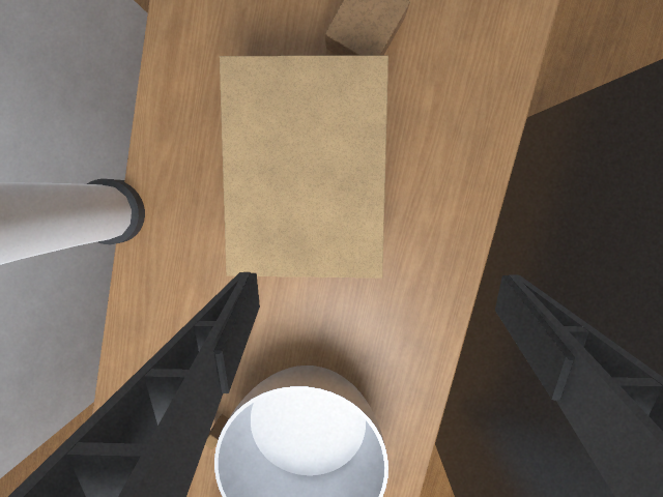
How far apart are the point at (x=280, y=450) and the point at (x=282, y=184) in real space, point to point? 0.41 m
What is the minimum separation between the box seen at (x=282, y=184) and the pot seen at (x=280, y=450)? 0.13 m
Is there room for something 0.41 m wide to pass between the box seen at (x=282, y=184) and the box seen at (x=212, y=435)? no
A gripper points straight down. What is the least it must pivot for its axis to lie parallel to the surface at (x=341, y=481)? 17°
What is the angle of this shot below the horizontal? 82°
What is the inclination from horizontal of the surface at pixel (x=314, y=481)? 70°
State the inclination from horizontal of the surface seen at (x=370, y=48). 0°
